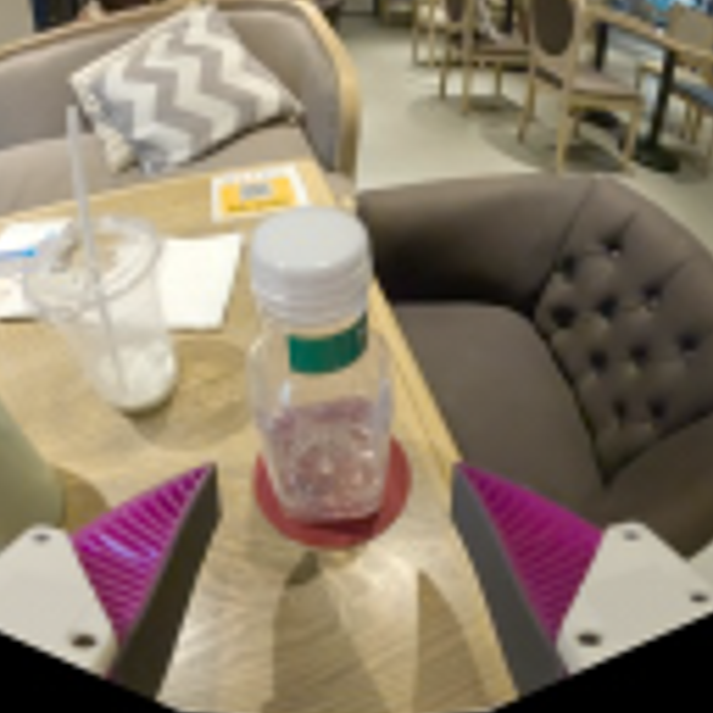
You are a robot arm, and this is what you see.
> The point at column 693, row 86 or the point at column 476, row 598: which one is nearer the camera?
point at column 476, row 598
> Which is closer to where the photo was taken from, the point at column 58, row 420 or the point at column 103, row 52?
point at column 58, row 420
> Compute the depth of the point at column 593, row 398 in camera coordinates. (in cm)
62
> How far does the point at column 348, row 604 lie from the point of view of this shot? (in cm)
23
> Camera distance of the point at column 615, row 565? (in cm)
9
